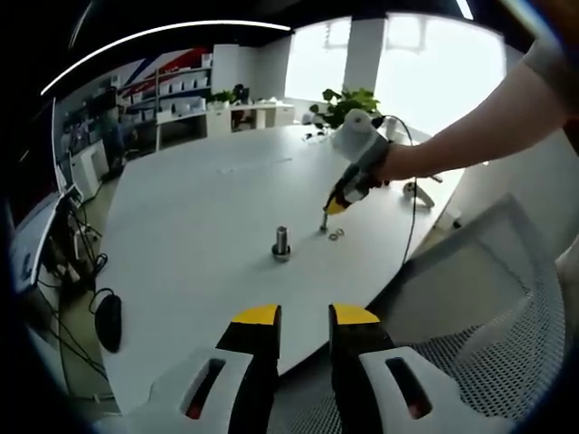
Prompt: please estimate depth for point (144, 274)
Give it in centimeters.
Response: 27.3 centimeters from the camera.

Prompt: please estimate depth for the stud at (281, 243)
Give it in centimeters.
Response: 32.8 centimeters from the camera.

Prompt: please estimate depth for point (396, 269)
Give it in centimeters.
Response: 34.9 centimeters from the camera.

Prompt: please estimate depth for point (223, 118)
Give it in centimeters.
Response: 254.9 centimeters from the camera.

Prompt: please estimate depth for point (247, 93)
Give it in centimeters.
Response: 319.0 centimeters from the camera.

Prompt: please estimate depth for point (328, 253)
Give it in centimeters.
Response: 37.4 centimeters from the camera.

